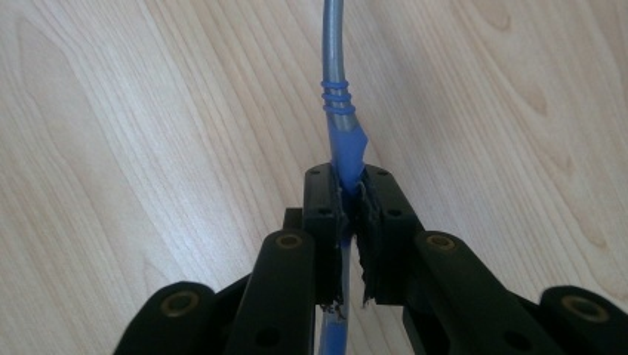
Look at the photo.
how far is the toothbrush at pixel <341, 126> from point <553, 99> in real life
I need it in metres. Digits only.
0.152

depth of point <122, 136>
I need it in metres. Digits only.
0.154

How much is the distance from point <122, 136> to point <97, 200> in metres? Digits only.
0.033

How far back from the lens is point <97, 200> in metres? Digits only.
0.153

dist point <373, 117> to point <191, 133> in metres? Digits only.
0.092

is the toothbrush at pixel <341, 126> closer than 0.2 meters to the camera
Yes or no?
Yes

